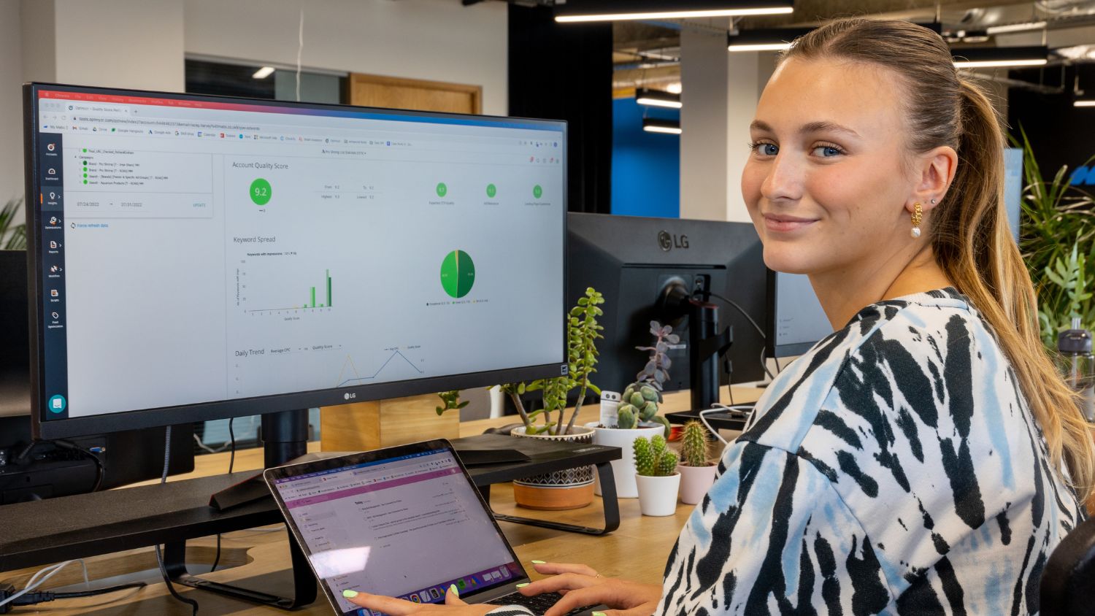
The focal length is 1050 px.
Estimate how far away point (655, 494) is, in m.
1.612
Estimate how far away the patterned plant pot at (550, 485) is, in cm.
164.0
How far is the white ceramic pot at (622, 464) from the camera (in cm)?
169.4
